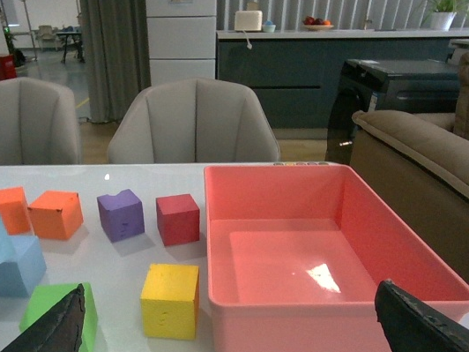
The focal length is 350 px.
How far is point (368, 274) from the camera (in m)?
0.50
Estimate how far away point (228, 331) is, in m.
0.33
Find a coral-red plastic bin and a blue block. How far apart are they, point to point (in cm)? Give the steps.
Coral-red plastic bin: at (305, 241), depth ≈ 57.5 cm
Blue block: at (15, 278), depth ≈ 45.3 cm
Gap in the image plane ≈ 41.9 cm
Depth gap = 57.5 - 45.3 = 12.2 cm
Distance = √(gap in the image plane² + depth gap²) = √(41.9² + 12.2²) = 43.6 cm
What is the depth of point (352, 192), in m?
0.56
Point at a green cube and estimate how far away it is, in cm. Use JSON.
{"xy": [47, 295], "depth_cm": 38.1}
